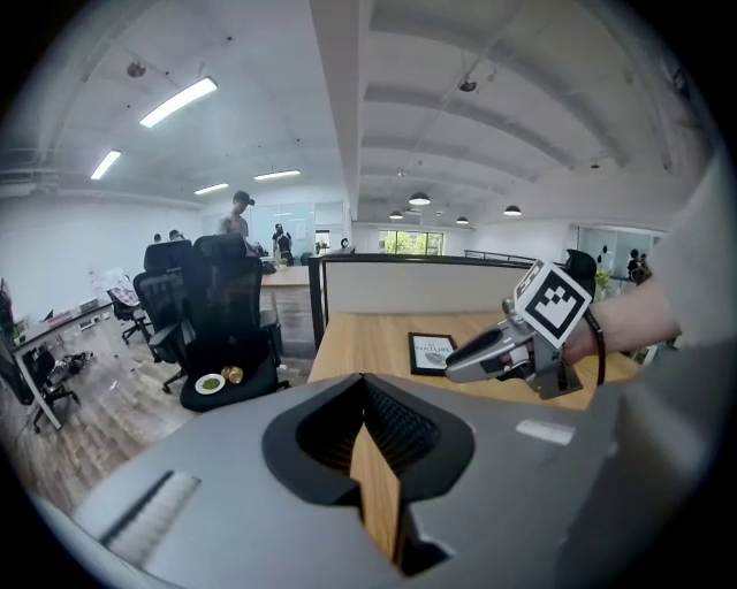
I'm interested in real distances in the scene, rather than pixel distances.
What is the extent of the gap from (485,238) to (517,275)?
718.6 centimetres

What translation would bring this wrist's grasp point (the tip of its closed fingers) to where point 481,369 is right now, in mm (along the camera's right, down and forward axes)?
(125, 34, 59)

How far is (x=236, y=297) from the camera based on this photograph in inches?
38.12

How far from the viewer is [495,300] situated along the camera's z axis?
0.849 metres

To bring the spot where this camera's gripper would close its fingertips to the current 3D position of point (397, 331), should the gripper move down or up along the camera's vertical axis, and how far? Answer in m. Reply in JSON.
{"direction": "down", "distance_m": 0.093}

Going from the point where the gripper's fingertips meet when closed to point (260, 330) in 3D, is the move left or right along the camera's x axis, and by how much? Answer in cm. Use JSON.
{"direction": "left", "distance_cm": 48.6}

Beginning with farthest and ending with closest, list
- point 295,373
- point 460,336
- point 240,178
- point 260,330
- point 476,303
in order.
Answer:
point 240,178 > point 295,373 > point 476,303 > point 260,330 > point 460,336

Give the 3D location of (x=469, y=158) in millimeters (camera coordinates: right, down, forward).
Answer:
(2898, -3830, 3738)

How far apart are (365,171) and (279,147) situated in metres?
2.694

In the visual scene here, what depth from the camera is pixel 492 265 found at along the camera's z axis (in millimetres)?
794

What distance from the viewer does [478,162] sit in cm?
383.8

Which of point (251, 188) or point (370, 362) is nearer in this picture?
point (370, 362)

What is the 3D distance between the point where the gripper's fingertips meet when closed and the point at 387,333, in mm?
545

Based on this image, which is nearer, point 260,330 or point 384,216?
point 260,330

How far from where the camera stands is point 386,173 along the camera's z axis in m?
5.000

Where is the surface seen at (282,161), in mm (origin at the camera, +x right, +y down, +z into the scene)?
(-2422, -3842, 4044)

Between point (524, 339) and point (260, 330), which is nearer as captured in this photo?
point (524, 339)

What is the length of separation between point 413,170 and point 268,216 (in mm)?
4864

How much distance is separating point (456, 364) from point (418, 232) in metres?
6.899

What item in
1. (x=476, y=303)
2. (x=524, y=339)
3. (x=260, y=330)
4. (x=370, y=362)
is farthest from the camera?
(x=476, y=303)

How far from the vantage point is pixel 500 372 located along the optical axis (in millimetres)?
158

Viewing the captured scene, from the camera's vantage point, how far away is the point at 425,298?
2.704ft

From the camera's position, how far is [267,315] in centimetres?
84.1

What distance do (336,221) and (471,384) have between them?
18.371 ft

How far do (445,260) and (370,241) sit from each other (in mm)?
5766

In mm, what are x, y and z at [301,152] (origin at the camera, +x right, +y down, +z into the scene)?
(-1756, -3823, 3769)

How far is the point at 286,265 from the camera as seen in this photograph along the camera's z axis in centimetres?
200.7
